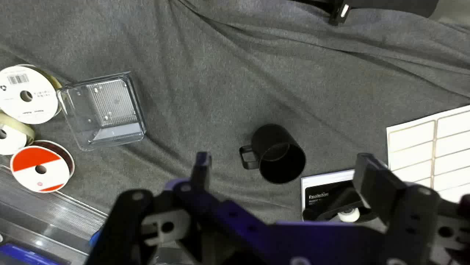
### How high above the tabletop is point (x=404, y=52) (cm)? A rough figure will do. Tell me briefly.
It's 0 cm up.

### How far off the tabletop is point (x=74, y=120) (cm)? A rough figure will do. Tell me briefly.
Its height is 4 cm.

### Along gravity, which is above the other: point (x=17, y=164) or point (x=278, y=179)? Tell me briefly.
It's point (x=278, y=179).

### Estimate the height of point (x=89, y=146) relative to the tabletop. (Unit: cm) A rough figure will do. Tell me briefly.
It's 8 cm up.

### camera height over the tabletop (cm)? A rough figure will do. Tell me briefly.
The camera is at 49 cm.

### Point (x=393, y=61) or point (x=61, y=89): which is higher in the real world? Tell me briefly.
Point (x=61, y=89) is higher.

